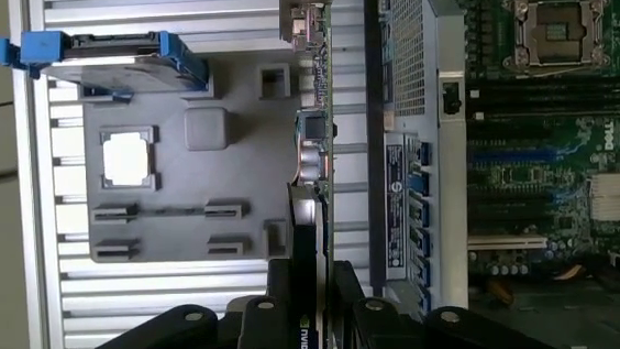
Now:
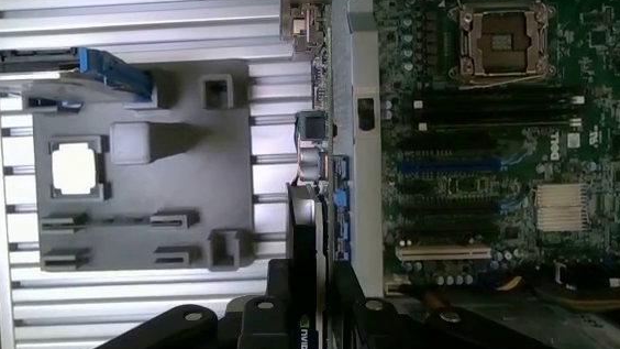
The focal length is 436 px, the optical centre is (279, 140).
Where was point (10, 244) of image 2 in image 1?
[58, 236]
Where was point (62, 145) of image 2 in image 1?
[113, 135]
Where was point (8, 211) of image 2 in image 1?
[56, 202]
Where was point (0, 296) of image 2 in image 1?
[49, 288]
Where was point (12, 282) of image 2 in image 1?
[61, 273]
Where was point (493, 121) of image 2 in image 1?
[547, 111]
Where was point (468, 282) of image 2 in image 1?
[523, 272]
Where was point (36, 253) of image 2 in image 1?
[86, 244]
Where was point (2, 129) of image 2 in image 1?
[51, 120]
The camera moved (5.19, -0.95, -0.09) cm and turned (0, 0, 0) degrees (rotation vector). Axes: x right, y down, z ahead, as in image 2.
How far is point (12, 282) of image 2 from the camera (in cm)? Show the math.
Same point in image 1: (61, 273)
Lens distortion: small
Without the rotation = (61, 273) rotated by (0, 0, 0) degrees = (61, 273)
Parallax in x = 61 − 12 = 49 px
Pixels from centre = 61 − 279 = -218 px
Depth = (focal length × move right − pixels from centre × move ahead) / parallax = (436 × 5.19 − (-218) × (-0.09)) / 49 = (2262.84 − 19.62) / 49 = 2243.22 / 49 = 45.8 cm
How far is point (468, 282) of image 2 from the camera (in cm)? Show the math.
Same point in image 1: (523, 272)
Lens distortion: small
Without the rotation = (523, 272) rotated by (0, 0, 0) degrees = (523, 272)
Parallax in x = 523 − 468 = 55 px
Pixels from centre = 523 − 279 = 244 px
Depth = (focal length × move right − pixels from centre × move ahead) / parallax = (436 × 5.19 − 244 × (-0.09)) / 55 = (2262.84 − (-21.96)) / 55 = 2284.8 / 55 = 41.5 cm
